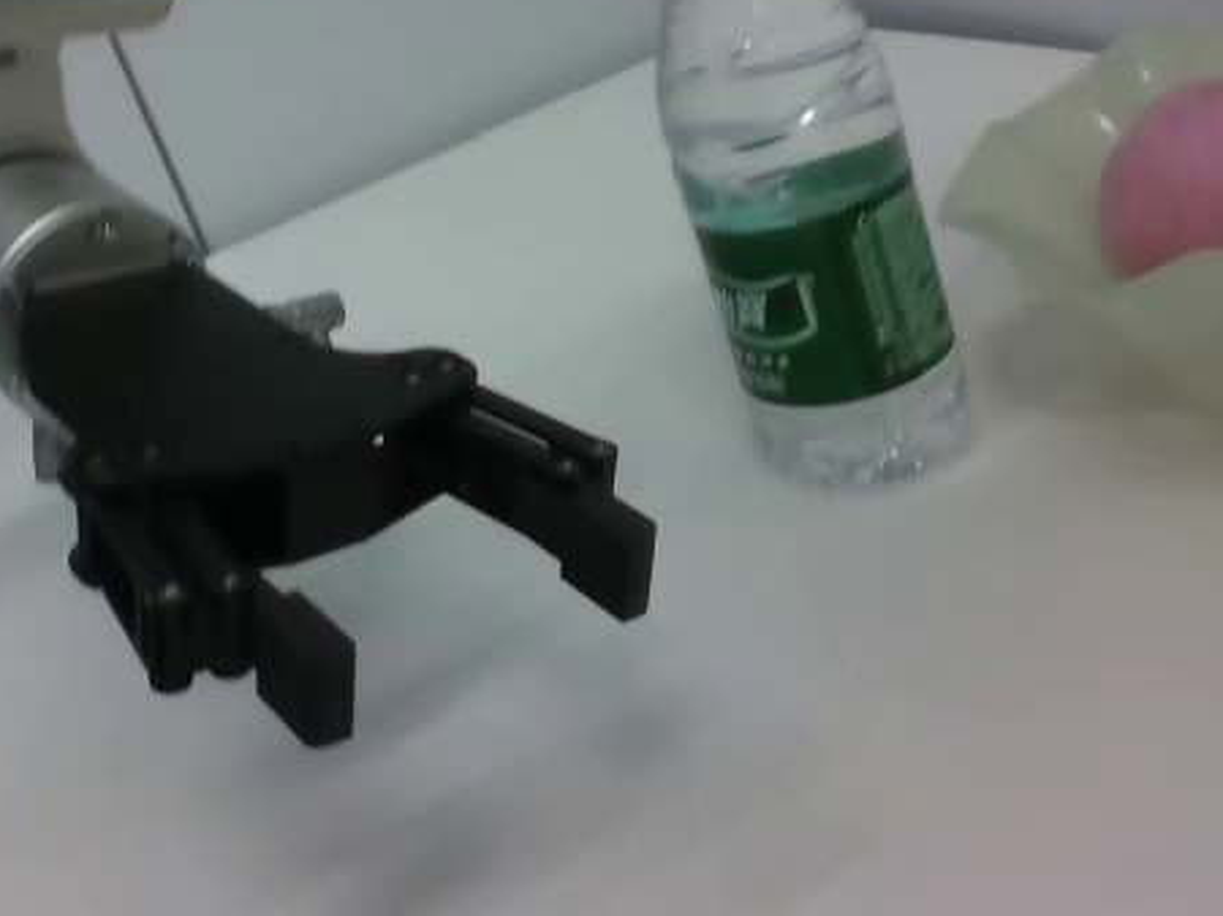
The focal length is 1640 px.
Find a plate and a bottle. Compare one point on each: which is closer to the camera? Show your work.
Plate: pixel (1058, 172), depth ≈ 48.7 cm
Bottle: pixel (800, 199), depth ≈ 40.4 cm
Depths: 40.4 < 48.7
Answer: bottle
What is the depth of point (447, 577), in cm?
47.7
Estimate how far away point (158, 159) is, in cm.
85.9
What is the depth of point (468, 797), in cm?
38.1
